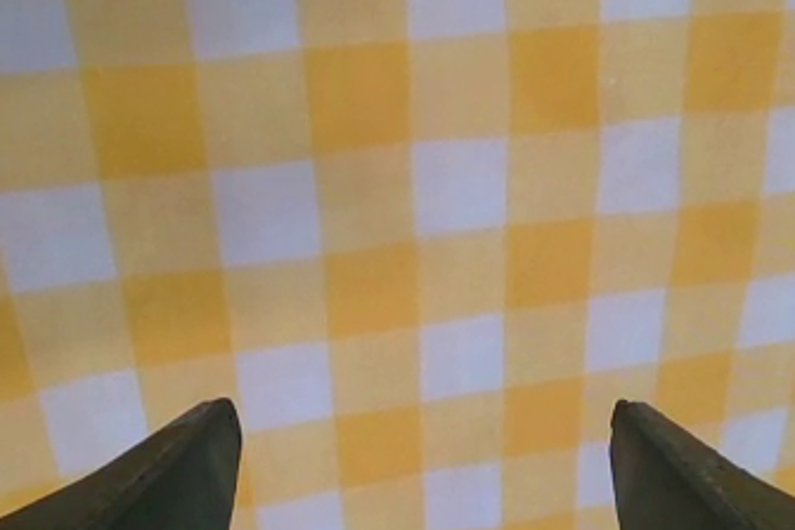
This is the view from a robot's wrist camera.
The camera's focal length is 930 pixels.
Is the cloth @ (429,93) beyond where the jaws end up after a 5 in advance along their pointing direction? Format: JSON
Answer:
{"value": false}
